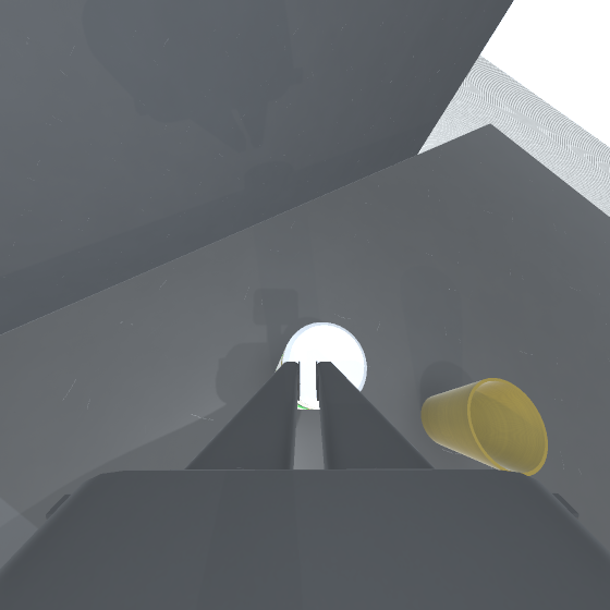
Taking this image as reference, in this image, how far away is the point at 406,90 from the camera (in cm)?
54.5

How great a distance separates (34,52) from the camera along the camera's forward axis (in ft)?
0.686

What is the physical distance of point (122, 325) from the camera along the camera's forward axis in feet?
0.907

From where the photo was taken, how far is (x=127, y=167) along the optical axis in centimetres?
32.3

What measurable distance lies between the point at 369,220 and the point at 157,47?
1.118 feet

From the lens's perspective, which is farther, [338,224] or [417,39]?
[417,39]

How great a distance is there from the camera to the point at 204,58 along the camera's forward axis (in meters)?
0.282

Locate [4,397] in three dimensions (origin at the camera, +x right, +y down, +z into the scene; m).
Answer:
(-0.293, 0.090, 0.232)

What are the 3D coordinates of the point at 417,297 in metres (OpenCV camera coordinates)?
(0.175, -0.011, 0.368)

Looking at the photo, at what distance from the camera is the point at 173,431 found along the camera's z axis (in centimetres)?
24.5

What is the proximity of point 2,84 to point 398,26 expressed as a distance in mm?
546

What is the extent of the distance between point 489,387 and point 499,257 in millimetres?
303

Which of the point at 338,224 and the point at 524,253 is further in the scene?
the point at 524,253

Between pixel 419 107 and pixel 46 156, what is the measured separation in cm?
78.1

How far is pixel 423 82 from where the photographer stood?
555 millimetres

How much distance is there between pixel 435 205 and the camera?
465 millimetres

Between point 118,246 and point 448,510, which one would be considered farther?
point 118,246
